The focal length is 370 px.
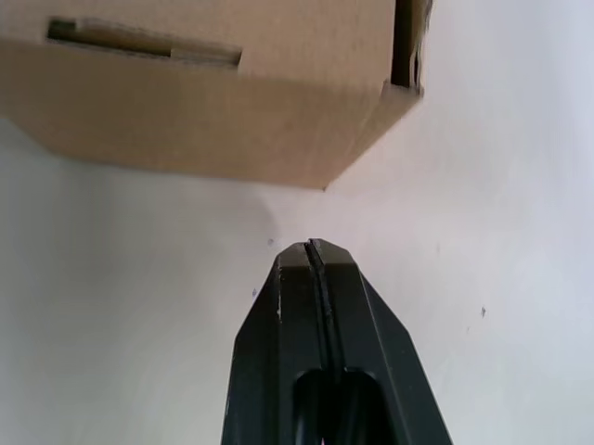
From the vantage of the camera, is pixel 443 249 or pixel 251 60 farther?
pixel 443 249

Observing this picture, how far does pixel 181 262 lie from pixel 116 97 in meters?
0.05

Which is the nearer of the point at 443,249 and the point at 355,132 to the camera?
the point at 355,132

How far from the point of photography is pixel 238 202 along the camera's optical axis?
11.8cm

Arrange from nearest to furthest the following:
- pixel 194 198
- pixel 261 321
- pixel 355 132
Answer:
pixel 261 321, pixel 355 132, pixel 194 198

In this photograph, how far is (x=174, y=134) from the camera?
90 mm

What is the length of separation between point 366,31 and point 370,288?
0.05m

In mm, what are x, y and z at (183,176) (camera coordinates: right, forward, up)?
(-34, 116, 14)

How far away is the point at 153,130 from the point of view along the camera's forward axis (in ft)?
0.29

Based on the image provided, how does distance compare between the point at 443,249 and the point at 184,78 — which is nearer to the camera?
the point at 184,78

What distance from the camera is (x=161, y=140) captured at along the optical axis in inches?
3.68

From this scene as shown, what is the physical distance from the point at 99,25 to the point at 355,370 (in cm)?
7.5

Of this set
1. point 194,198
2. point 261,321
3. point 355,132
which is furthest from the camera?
point 194,198

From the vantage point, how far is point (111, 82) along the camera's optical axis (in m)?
0.07

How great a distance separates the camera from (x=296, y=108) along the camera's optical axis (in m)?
0.08

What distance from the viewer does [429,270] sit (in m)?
0.13

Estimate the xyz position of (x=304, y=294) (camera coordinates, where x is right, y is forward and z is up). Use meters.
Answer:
(0.002, 0.067, -0.013)

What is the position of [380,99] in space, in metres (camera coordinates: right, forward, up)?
(0.018, 0.076, 0.025)

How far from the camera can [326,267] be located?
0.07 metres

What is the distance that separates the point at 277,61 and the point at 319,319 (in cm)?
4.9

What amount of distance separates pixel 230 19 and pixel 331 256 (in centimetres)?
5.1

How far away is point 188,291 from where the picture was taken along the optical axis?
105 millimetres
